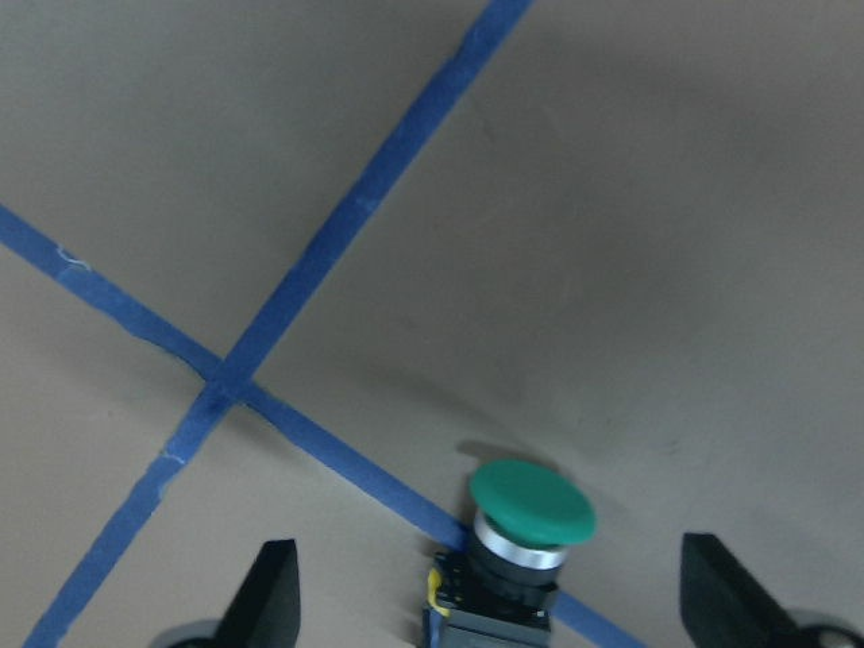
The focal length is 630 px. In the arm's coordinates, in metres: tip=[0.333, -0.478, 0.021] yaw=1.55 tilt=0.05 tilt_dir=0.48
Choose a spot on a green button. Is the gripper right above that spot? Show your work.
Green button: pixel (535, 506)
Where the gripper would land: (474, 497)
Gap right in the image ≈ 0.018 m
Gap up in the image ≈ -0.002 m
Image right, in the arm's axes = (cos(yaw), sin(yaw)) = (cos(1.55), sin(1.55)) = (0.021, 1.000)
Image up, in the arm's axes = (-sin(yaw), cos(yaw)) = (-1.000, 0.021)
Move = gap right · image right + gap up · image up = 0.018 · (0.021, 1.000) + (-0.002) · (-1.000, 0.021) = (0.002, 0.018) m
Target = tip + move = (0.333, -0.478) + (0.002, 0.018) = (0.335, -0.460) m
Length of the move = √(0.002² + 0.018²) = 0.018 m
Lined up (within 0.02 m)? 0.018 < 0.02, so yes
